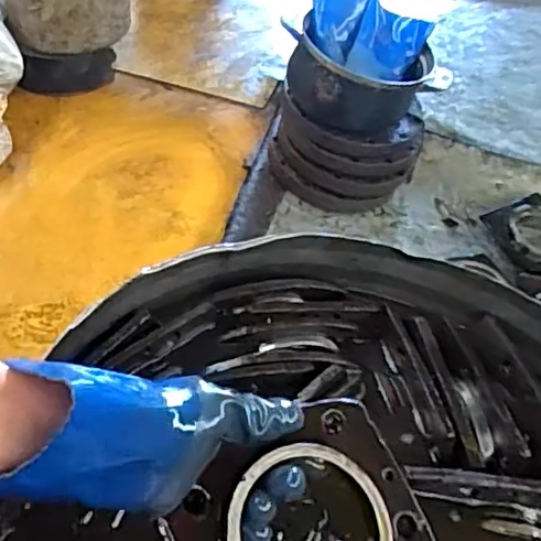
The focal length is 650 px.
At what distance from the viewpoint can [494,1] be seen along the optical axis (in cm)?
193.3

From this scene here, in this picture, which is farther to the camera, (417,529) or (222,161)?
(222,161)

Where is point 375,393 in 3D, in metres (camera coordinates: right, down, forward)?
(0.090, 0.108, 0.633)

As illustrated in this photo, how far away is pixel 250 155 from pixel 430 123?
0.39 metres

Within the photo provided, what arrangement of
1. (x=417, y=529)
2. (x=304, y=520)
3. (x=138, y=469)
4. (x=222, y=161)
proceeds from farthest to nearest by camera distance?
(x=222, y=161) > (x=304, y=520) > (x=417, y=529) > (x=138, y=469)

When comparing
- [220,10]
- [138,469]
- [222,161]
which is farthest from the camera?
[220,10]

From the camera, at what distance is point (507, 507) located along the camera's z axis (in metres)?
0.58

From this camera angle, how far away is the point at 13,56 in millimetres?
1232

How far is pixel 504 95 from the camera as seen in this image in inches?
64.00

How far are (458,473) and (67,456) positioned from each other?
1.067ft

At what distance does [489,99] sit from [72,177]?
98.7 centimetres

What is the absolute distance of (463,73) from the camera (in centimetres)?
165.7

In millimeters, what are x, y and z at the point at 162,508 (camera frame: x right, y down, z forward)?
(-71, 150, 432)

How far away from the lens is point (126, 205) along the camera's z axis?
1.22 m

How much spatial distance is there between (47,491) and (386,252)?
0.40 m

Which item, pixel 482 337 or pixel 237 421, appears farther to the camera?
pixel 482 337

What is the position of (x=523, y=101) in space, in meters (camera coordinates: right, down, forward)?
(0.589, -0.408, 1.627)

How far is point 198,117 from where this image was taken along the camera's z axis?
4.590ft

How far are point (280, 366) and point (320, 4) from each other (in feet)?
2.48

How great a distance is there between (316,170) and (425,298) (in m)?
0.56

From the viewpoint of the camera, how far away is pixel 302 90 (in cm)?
114.9

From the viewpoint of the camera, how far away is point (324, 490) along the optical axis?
0.55 meters

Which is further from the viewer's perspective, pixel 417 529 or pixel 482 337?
pixel 482 337
